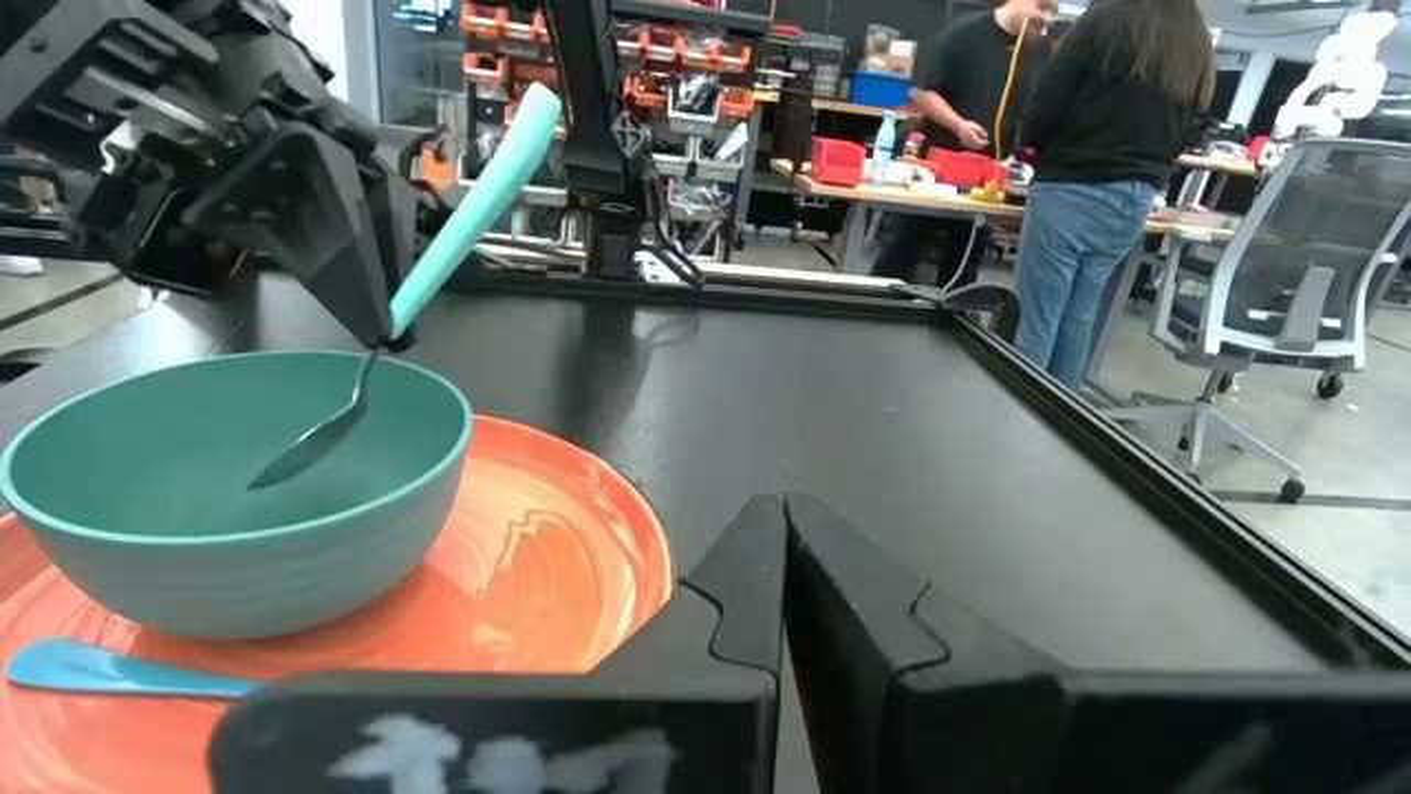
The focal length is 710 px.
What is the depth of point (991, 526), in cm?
41.9
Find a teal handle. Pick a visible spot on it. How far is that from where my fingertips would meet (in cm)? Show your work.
Where the fingertips would meet: at (778, 518), depth: about 10.9 cm
Teal handle: at (486, 190), depth: about 27.0 cm
Forward = object depth - fingertip depth = 27.0 - 10.9 = 16.1 cm
Right of the fingertips: about -9.6 cm
Down from the fingertips: about -9.7 cm
Total distance = sqrt(forward^2 + right^2 + down^2) = sqrt(16.1^2 + (-9.6)^2 + (-9.7)^2) = 21.1 cm
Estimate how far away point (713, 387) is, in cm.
54.0
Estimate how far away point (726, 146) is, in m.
2.011
